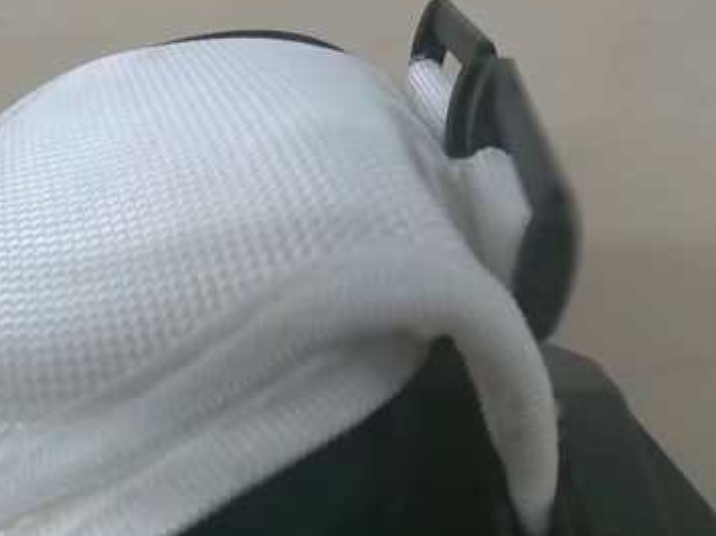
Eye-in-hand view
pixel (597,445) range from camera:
63 mm.
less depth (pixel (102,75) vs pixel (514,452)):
Pixel (514,452).
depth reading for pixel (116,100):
92 mm.
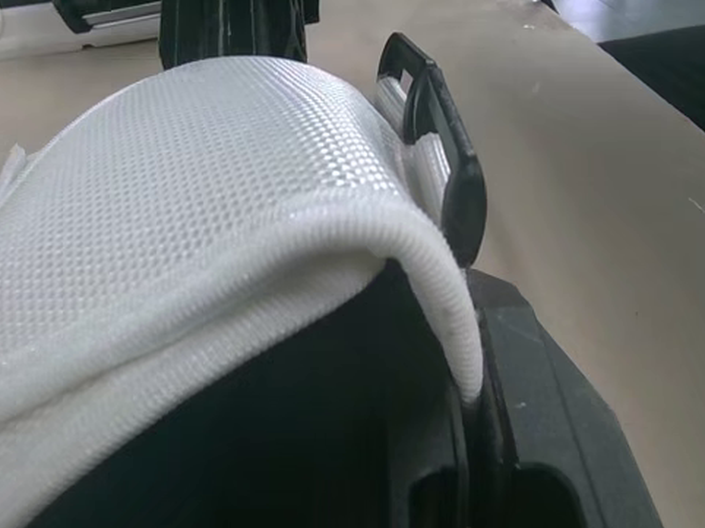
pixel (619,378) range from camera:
131 mm.
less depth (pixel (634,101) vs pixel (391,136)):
Pixel (391,136).
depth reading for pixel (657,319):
144 mm.
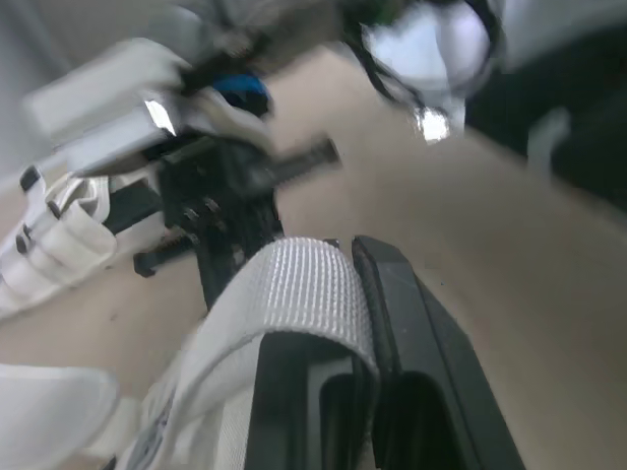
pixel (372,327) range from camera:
66 mm.
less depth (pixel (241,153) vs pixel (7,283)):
Pixel (241,153).
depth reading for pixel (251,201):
177 mm.
